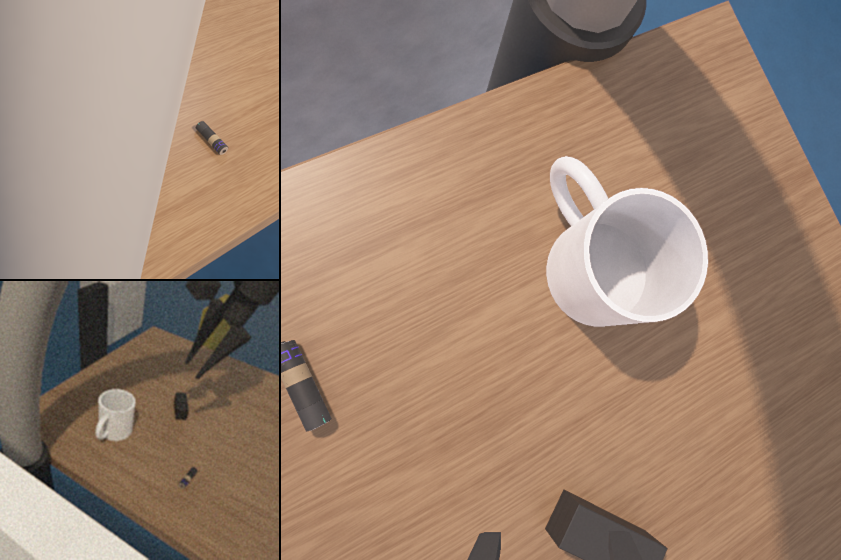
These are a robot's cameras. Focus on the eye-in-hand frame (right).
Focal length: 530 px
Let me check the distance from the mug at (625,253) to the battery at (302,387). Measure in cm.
Looks like 21.4 centimetres.
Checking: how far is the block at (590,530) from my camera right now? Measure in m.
The depth is 0.302 metres.
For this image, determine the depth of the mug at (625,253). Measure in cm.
That's 36.1 centimetres.
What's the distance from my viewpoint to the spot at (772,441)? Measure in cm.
That's 37.9 centimetres.
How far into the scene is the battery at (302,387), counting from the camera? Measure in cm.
Maybe 28.8 centimetres.
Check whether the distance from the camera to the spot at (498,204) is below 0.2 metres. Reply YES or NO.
NO.
